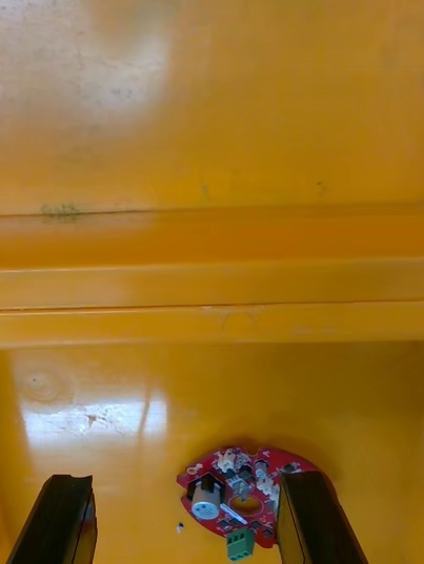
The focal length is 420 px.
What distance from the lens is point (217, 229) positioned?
17.0 centimetres

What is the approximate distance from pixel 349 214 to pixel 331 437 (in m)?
0.13

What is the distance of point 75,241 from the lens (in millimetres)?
159

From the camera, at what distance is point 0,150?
17.9 cm

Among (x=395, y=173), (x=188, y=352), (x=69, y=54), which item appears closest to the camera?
(x=69, y=54)

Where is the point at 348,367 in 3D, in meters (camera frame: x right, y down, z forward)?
(0.073, 0.046, 0.223)

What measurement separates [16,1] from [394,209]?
0.591 ft

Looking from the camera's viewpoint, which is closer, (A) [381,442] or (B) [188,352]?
(B) [188,352]

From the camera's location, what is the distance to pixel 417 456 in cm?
24.7

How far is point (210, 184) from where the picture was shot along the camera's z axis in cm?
18.7

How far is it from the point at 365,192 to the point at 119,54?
0.398 ft

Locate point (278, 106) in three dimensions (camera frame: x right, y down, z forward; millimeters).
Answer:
(28, -74, 177)

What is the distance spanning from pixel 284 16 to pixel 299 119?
3.9 cm

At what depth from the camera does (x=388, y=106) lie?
179 mm

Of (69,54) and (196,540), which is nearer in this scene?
(69,54)

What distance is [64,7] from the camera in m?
0.16

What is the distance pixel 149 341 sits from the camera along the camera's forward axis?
0.470 feet

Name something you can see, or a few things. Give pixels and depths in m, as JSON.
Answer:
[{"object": "board", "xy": [240, 493], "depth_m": 0.241}]
